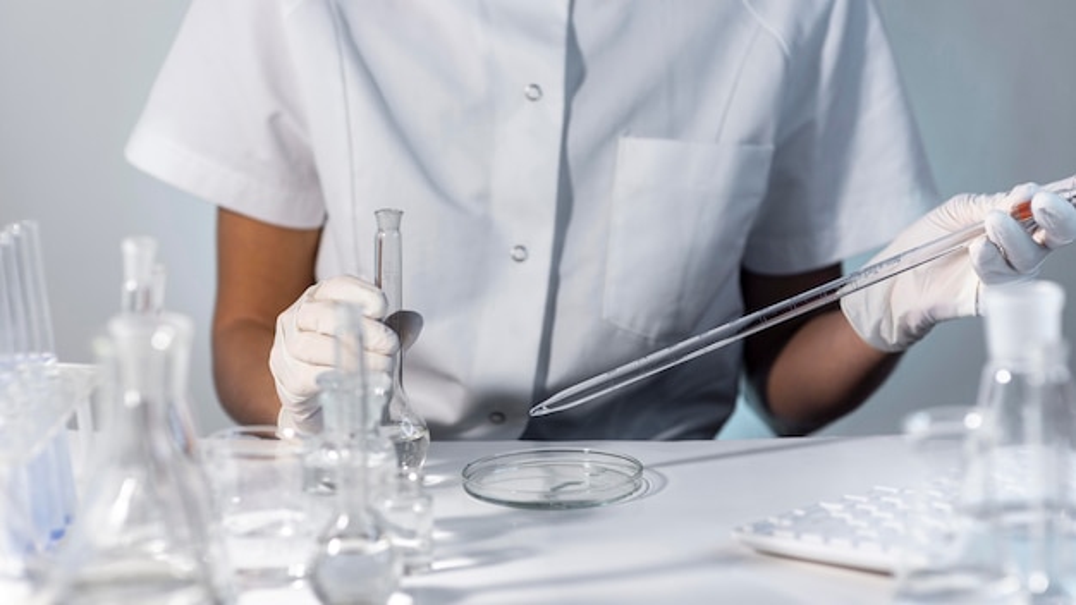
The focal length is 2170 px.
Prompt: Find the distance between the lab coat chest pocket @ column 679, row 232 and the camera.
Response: 1.52 meters

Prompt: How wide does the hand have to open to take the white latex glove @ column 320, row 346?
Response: 0.10 meters

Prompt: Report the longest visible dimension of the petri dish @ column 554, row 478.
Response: 0.10 meters

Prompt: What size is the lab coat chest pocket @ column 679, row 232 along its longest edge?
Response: 0.14 meters

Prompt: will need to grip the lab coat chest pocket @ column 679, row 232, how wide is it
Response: 0.10 meters

